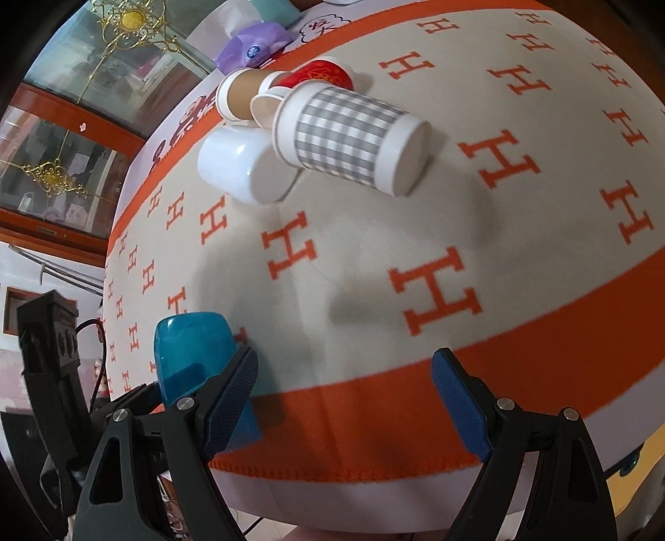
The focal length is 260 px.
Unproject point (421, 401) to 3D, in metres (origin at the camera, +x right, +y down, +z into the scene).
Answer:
(0.048, 0.072, 0.142)

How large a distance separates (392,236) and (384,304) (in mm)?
46

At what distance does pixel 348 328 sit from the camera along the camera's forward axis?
169mm

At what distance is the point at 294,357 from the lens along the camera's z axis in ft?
0.600

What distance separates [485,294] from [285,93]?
0.638 feet

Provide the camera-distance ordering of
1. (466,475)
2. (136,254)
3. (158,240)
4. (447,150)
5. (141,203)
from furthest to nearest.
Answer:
(141,203) → (136,254) → (158,240) → (447,150) → (466,475)

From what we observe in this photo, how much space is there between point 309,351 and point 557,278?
17.7 centimetres

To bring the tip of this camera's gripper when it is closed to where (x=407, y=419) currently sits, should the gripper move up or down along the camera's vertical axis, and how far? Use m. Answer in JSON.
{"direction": "down", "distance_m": 0.048}

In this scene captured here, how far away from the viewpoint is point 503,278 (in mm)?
133

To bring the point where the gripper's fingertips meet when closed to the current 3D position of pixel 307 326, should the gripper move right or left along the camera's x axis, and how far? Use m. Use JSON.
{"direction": "left", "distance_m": 0.027}

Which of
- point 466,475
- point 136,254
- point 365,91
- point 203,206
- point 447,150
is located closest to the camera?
point 466,475

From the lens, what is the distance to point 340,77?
6.43 inches

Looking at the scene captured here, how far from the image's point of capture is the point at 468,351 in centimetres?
13.6

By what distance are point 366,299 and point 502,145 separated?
0.155 metres

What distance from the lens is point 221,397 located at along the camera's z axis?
78mm

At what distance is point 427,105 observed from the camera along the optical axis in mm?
170

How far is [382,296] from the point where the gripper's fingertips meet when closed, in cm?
5.1

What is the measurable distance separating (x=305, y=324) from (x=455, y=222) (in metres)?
0.127

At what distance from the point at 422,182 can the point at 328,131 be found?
7.4 cm

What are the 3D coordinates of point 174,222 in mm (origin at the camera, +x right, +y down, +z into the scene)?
(-243, -92, 300)

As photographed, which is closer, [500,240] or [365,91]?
[500,240]

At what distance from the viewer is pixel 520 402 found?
11.5 centimetres

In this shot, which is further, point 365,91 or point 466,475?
point 365,91

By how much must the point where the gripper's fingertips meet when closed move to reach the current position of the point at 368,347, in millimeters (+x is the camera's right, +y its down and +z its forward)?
(15, 3, 32)

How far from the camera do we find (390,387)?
0.497ft

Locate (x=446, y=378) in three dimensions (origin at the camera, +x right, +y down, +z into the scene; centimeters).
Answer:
(4.5, 4.0, 9.9)

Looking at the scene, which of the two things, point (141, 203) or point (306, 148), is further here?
point (141, 203)
